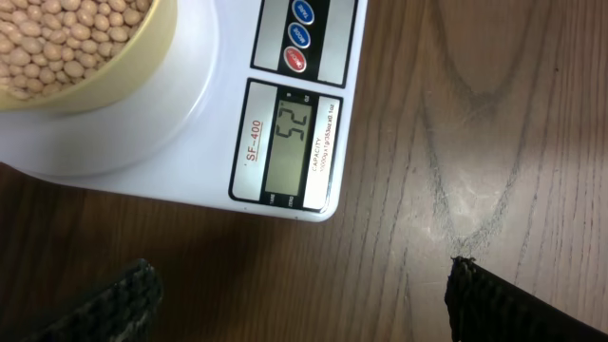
on the wrist cam picture how far up or down is the bowl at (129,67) from where the fingers aim
Give it in centimeters. Reply in plain English. Looking through the wrist camera, the vertical separation between the gripper's forward line and the bowl is 5.6 cm up.
on the wrist cam picture how far up or down is the scale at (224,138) from where the fingers aim
Give it in centimeters. Reply in plain English. Looking through the wrist camera, the vertical separation between the gripper's forward line and the scale is 1.5 cm up.
on the wrist cam picture how far up or down is the display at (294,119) from where the fingers aim
Give it in centimeters. Reply in plain English. Looking through the wrist camera, the vertical separation between the gripper's forward line and the display is 2.2 cm up.
Is the tool tip left of the scale? No
Along the line the hand is pointing, how far ahead of the fingertips does the display lie, in centimeters? Reply in plain English. The display lies ahead of the gripper tips, along the gripper axis, by 10.0 cm.
